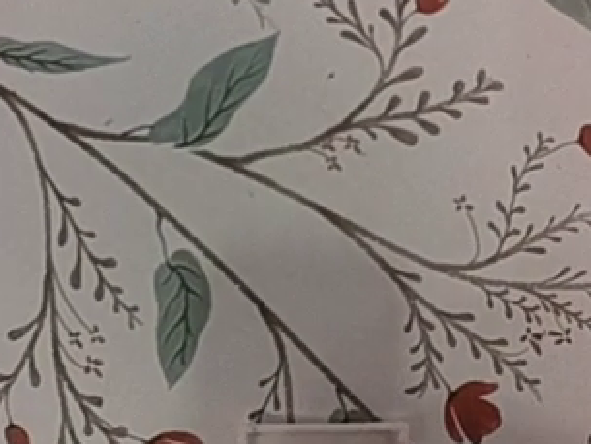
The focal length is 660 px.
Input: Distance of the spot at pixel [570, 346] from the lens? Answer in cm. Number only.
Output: 11.2
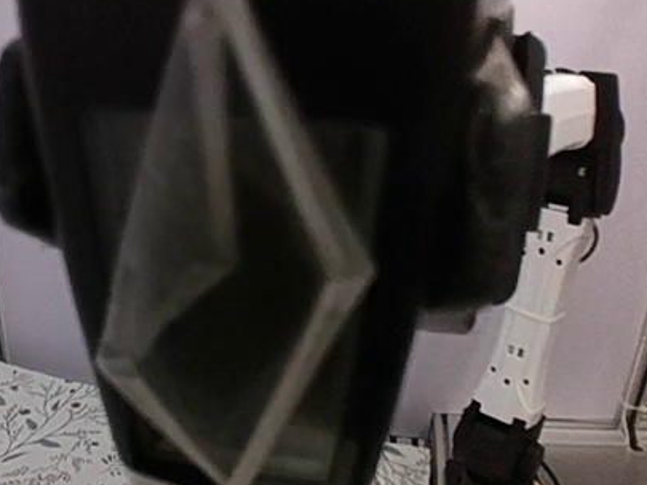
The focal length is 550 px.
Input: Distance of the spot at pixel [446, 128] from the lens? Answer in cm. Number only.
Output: 4.5
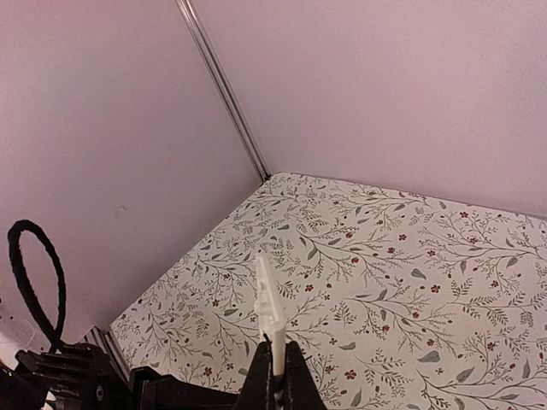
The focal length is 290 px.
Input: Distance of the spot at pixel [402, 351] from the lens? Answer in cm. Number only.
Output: 36.9
